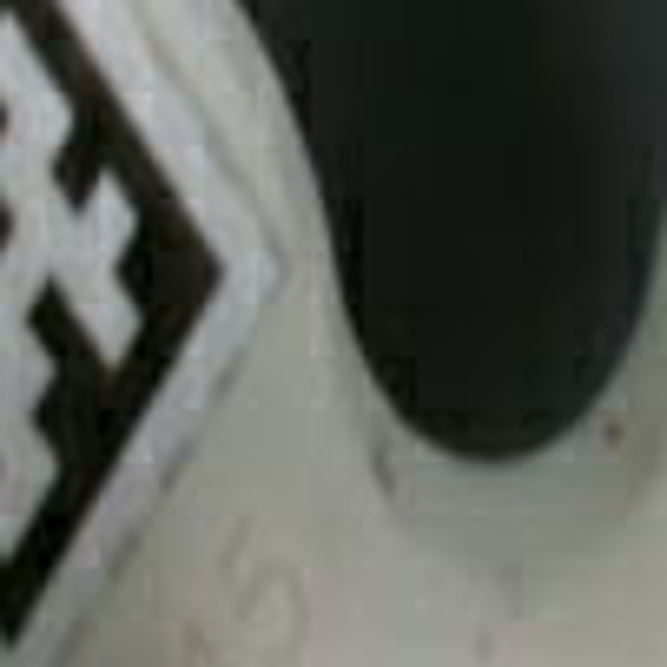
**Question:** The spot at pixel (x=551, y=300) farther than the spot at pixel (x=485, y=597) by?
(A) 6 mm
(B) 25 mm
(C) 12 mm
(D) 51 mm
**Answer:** (D) 51 mm

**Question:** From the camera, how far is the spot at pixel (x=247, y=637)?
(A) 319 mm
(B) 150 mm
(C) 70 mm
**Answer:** (C) 70 mm

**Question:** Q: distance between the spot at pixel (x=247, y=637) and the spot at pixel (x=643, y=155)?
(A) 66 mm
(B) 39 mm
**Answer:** (A) 66 mm

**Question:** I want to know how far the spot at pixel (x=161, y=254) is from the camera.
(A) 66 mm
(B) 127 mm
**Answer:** (A) 66 mm

